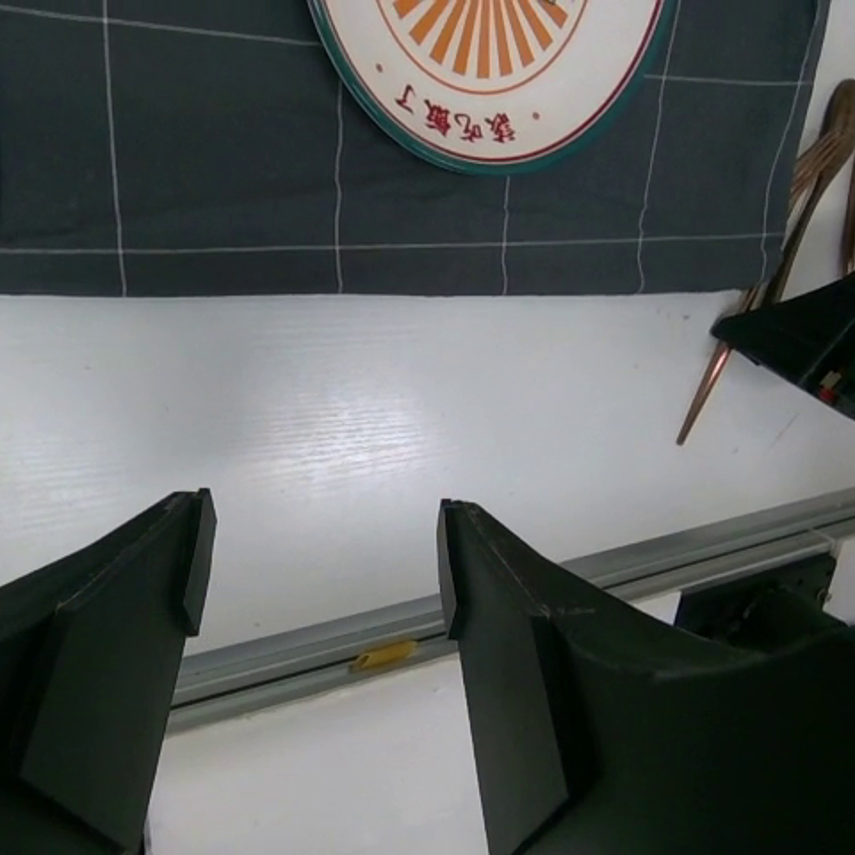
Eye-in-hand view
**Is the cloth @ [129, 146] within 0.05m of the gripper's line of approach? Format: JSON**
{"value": false}

